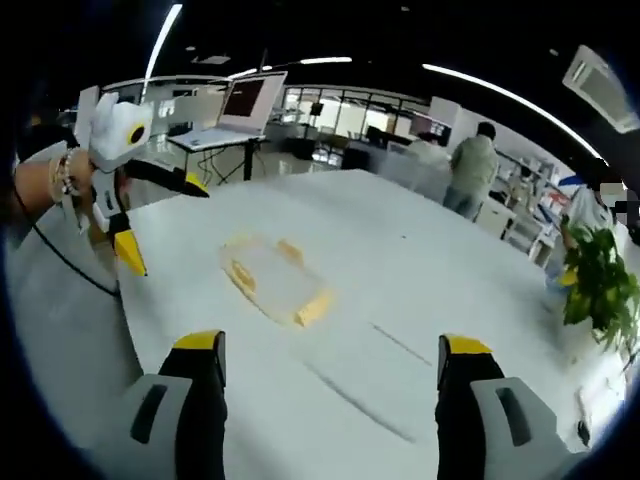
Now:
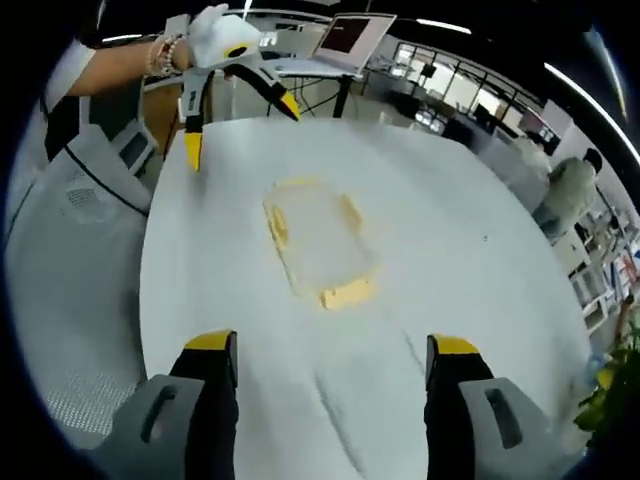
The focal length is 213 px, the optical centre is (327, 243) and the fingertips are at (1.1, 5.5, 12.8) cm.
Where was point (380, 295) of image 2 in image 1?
[340, 305]
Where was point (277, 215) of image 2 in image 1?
[239, 268]
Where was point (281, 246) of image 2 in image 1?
[249, 292]
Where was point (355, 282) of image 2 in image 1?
[316, 300]
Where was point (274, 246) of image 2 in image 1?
[243, 295]
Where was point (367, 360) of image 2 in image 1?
[350, 350]
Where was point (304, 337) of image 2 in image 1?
[297, 352]
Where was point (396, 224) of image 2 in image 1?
[329, 250]
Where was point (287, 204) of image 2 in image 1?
[243, 257]
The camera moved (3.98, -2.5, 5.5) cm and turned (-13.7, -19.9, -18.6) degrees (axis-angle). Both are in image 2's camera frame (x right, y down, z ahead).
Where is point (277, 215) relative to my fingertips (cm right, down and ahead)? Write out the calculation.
Same point in image 1: (239, 268)
Lens distortion: too large to triangulate
Depth ≈ 23.6 cm
Right of the camera ≈ -5.8 cm
Down from the camera ≈ -3.2 cm
Offset = (right, down, depth) − fingertips = (-5.8, -3.2, 23.6) − (1.1, 5.5, 12.8) = (-6.9, -8.7, 10.8) cm
Between the fingers? no
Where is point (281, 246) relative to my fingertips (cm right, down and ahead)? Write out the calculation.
Same point in image 1: (249, 292)
Lens distortion: too large to triangulate
Depth ≈ 23.7 cm
Right of the camera ≈ -5.3 cm
Down from the camera ≈ 0.3 cm
Offset = (right, down, depth) − fingertips = (-5.3, 0.3, 23.7) − (1.1, 5.5, 12.8) = (-6.4, -5.2, 10.9) cm
Between the fingers? no
